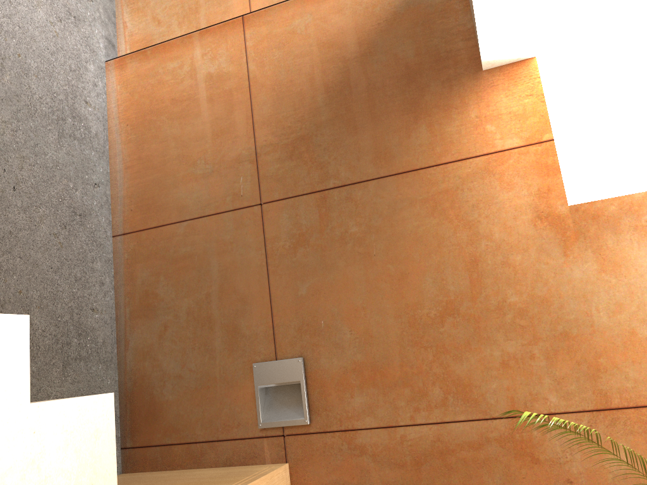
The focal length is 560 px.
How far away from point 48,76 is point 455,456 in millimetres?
2315

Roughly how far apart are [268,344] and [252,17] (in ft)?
4.96

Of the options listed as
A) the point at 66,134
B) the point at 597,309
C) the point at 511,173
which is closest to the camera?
the point at 597,309

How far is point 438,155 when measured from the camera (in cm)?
222

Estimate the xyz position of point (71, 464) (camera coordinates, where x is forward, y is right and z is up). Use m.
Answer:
(1.21, -0.54, -0.48)

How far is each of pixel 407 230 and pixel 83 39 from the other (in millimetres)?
1862

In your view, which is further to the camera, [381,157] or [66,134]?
[66,134]

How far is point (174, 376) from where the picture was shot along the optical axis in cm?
246

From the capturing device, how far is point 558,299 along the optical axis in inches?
78.5

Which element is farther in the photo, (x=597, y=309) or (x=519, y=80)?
(x=519, y=80)

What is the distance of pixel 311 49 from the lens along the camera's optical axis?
2493 millimetres

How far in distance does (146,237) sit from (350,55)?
125 centimetres

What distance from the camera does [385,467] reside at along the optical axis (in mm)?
2097

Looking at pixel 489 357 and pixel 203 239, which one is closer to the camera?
pixel 489 357

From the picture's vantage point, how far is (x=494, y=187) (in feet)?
6.99

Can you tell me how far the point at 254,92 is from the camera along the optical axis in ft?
8.38

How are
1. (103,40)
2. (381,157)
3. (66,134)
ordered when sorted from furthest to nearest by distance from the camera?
(103,40) → (66,134) → (381,157)

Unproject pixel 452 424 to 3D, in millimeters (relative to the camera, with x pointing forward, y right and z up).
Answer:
(2044, 469, -663)

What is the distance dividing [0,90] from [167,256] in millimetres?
941

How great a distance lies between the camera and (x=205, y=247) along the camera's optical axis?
2507 millimetres

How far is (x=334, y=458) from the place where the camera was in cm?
217

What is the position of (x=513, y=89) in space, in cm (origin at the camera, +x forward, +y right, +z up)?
(217, 73, 59)

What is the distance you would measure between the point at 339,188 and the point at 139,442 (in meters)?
1.41
